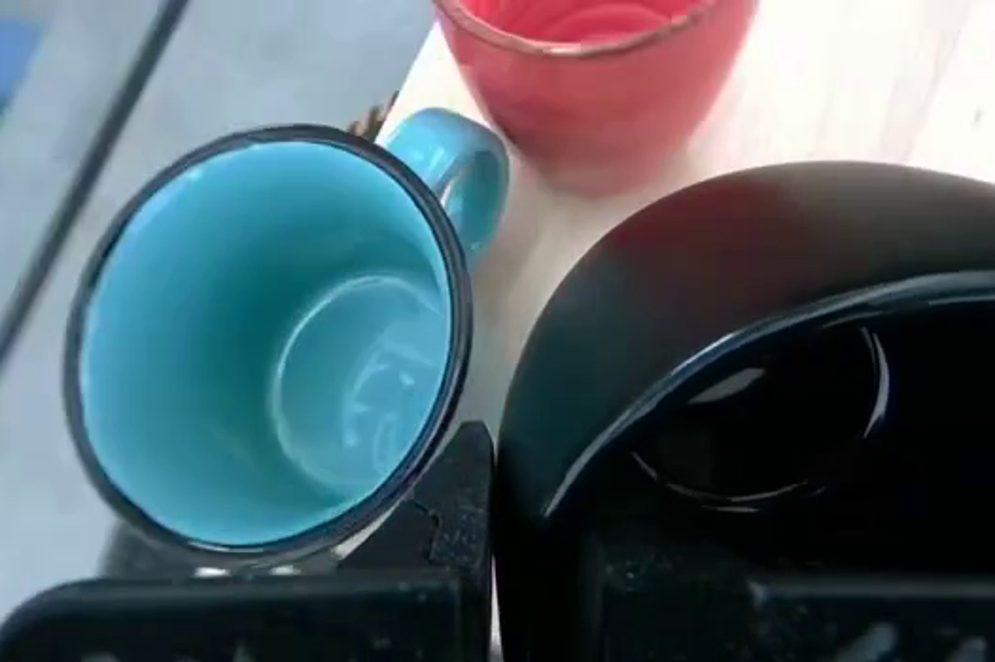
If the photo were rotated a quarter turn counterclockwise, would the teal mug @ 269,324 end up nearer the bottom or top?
Bottom.
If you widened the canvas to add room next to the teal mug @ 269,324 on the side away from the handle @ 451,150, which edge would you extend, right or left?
Left.
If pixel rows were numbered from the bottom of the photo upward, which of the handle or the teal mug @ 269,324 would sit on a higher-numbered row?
The handle.
